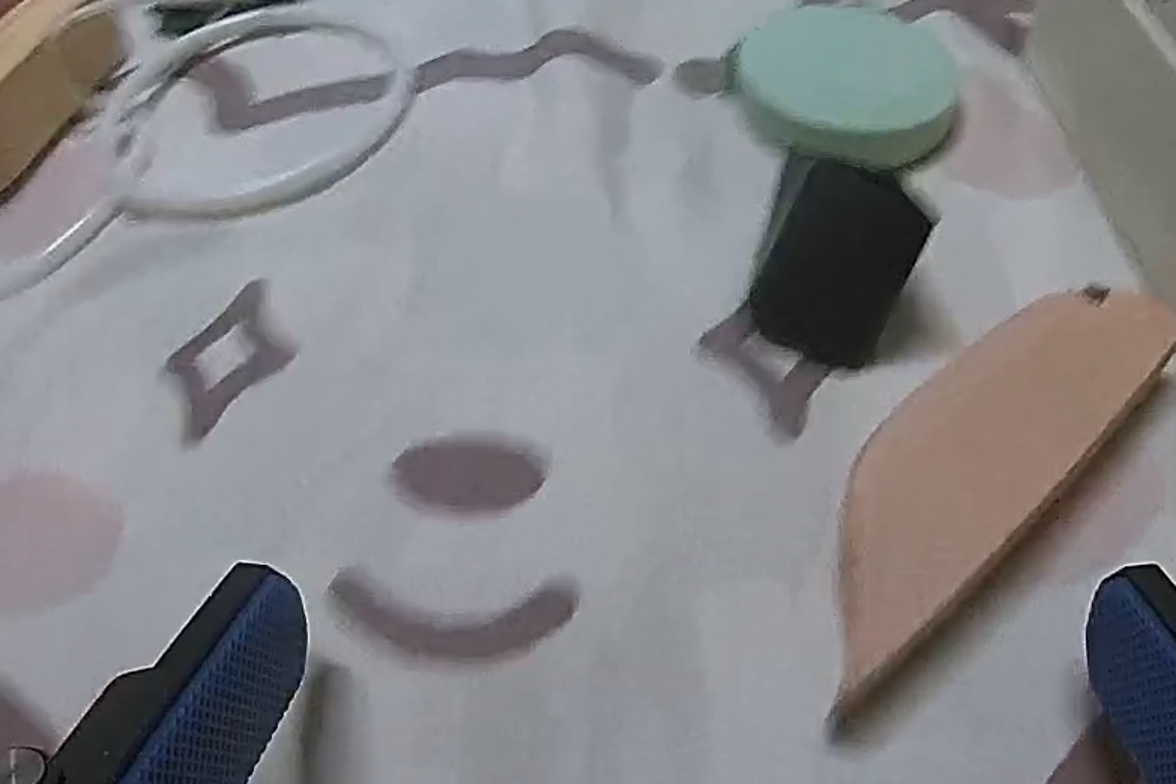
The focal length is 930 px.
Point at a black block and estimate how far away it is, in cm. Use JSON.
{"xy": [834, 271], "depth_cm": 15.1}
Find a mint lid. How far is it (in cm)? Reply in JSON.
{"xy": [850, 84], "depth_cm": 19.3}
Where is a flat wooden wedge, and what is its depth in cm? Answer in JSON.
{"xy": [993, 458], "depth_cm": 12.6}
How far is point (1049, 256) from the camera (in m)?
0.17
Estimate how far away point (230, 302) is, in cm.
16.1
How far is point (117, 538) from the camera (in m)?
0.13
